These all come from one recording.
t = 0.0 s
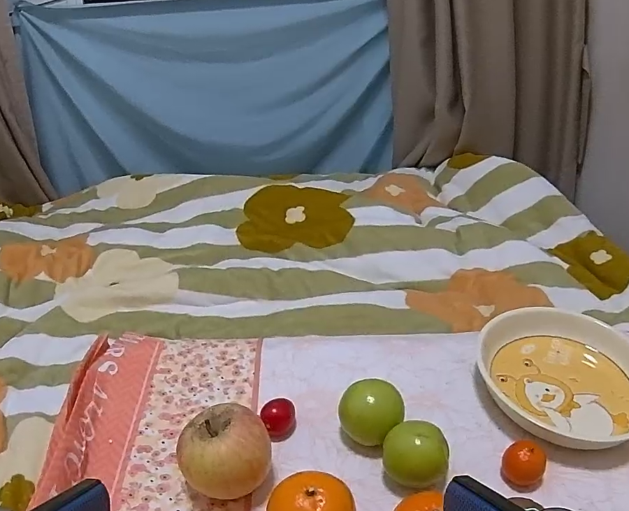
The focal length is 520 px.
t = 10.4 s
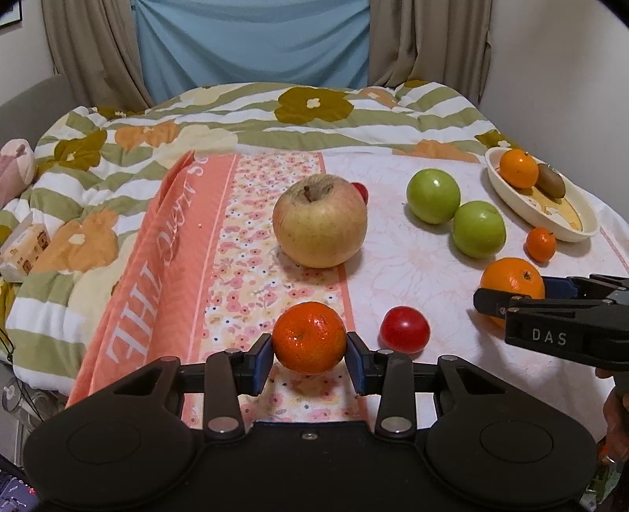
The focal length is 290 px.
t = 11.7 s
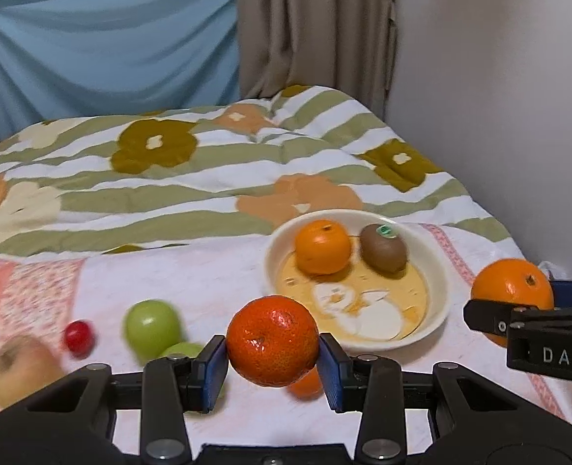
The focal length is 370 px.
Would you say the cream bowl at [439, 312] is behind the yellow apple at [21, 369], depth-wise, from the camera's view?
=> yes
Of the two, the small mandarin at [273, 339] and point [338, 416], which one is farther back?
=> point [338, 416]
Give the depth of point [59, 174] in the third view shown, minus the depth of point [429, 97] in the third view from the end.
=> -0.55 m
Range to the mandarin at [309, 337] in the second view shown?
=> 0.14 m
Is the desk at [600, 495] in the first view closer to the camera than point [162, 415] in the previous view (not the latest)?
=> no
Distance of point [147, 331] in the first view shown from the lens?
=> 0.90 m
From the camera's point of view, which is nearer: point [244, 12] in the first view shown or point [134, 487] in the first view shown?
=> point [134, 487] in the first view shown
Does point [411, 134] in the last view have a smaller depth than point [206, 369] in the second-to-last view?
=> no
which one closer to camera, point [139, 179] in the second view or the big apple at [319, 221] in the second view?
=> the big apple at [319, 221] in the second view
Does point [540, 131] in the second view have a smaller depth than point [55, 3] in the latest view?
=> yes
